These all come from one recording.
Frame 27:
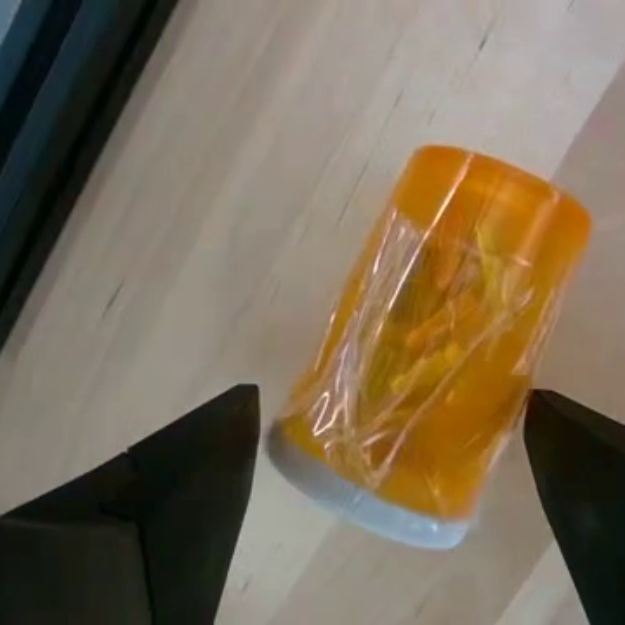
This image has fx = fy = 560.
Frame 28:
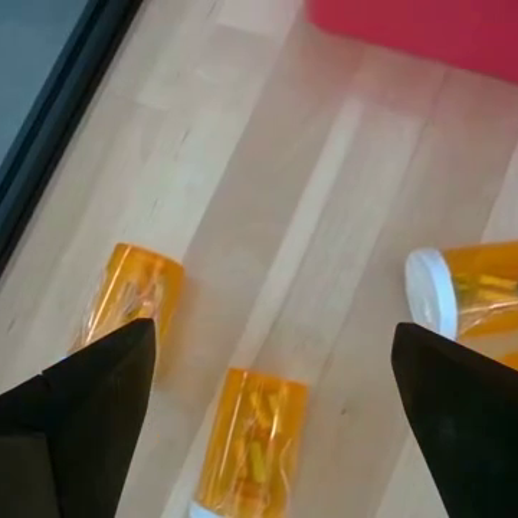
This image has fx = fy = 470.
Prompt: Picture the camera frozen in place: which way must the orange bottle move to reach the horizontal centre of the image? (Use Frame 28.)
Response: Left

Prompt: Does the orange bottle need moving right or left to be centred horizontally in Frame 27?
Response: Left

